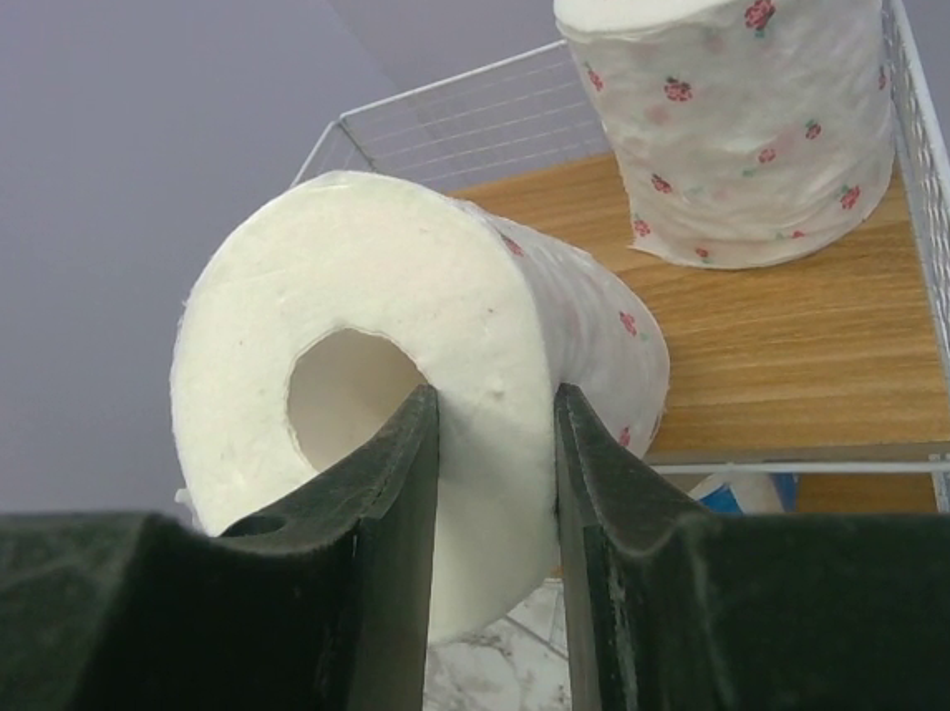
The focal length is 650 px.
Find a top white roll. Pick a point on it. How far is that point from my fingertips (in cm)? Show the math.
Where the fingertips would meet: at (501, 403), depth ~ 14.9 cm
Top white roll: at (738, 82), depth ~ 20.6 cm
Ahead = object depth - fingertip depth = 20.6 - 14.9 = 5.7 cm
Right of the fingertips ~ 7.3 cm
Down from the fingertips ~ -9.4 cm
Total distance = sqrt(ahead**2 + right**2 + down**2) = sqrt(5.7**2 + 7.3**2 + (-9.4)**2) = 13.2 cm
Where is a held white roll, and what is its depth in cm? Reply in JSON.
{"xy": [491, 297], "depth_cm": 13.7}
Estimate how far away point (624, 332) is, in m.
0.199
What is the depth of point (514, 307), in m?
0.136
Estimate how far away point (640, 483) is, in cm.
8.8
